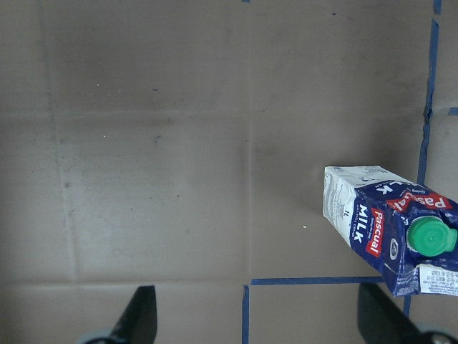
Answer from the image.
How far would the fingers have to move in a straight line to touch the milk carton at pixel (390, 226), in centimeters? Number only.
17.6
